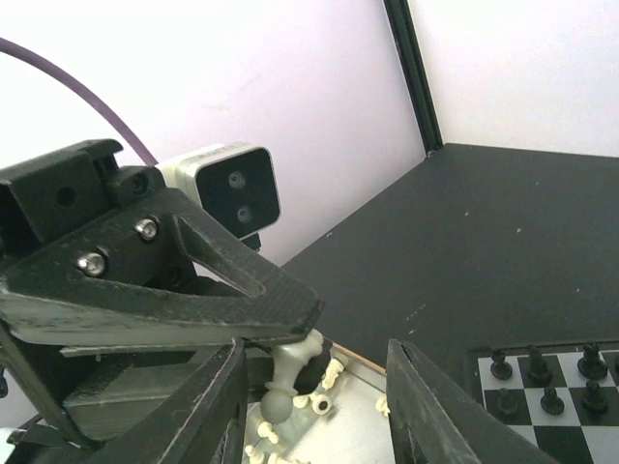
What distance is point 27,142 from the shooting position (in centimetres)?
49.2

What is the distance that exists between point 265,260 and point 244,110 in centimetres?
56.4

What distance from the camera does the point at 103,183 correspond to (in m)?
0.131

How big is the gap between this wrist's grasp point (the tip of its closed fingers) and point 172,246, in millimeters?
67

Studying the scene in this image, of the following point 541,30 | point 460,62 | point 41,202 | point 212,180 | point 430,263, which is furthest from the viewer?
point 460,62

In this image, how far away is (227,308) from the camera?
0.097 m

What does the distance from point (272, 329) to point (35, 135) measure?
0.553 metres

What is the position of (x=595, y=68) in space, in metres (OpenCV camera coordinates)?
(0.405, -0.231, 0.524)

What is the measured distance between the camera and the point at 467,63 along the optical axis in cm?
67.9

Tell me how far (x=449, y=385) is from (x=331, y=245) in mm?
584

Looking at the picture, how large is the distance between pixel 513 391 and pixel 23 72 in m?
0.648

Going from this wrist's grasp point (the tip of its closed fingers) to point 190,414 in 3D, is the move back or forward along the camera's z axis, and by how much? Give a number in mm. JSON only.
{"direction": "back", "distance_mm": 36}

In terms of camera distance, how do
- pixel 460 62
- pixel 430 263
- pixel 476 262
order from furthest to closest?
pixel 460 62
pixel 430 263
pixel 476 262

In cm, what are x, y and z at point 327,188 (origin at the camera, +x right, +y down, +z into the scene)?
(4.3, -9.0, 75.4)

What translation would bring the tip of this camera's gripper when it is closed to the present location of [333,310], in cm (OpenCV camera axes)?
(3.5, 7.2, 41.9)

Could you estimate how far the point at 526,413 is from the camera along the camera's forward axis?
0.981 ft

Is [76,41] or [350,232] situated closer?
[76,41]

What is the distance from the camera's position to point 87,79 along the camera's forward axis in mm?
511

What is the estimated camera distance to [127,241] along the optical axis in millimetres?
117

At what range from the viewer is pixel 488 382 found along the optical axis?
33.2 centimetres

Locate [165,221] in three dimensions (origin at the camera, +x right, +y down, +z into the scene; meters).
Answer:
(-0.047, -0.004, 0.128)

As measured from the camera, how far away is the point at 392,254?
561 mm

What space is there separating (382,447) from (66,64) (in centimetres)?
58.8

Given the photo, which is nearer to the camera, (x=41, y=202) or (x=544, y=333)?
(x=41, y=202)

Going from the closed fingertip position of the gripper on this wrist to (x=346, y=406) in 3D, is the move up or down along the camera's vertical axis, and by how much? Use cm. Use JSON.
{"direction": "down", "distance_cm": 14.3}

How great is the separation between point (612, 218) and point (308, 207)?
46.9 cm

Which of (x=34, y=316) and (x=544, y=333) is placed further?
(x=544, y=333)
